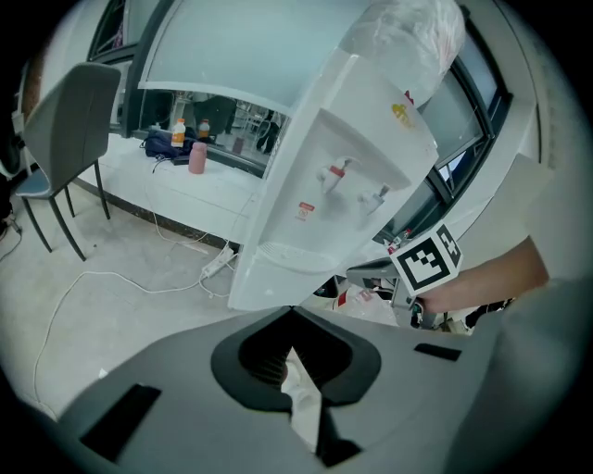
Query: Distance between the surface at (407,144) and the surface at (305,218) please
[A] 24.8 cm [B] 53.2 cm
Result: [A]
Query: Need to know how much deeper the surface at (368,249) is than the surface at (305,218).
[A] 214.9 cm [B] 107.3 cm [C] 53.5 cm [D] 26.7 cm
Result: [C]
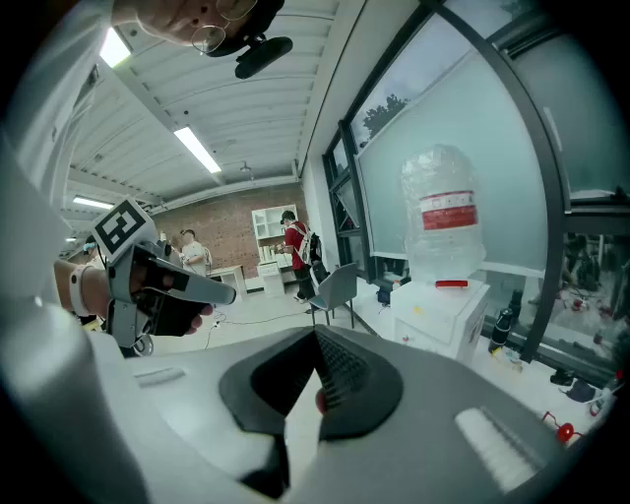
Query: Distance between the surface at (232,148) and the surface at (212,147) please
[A] 34.9 cm [B] 58.4 cm
Result: [A]
Query: Need to know how much deeper the surface at (296,143) is than the surface at (232,148).
[A] 24.5 cm [B] 36.5 cm [C] 54.3 cm
Result: [B]
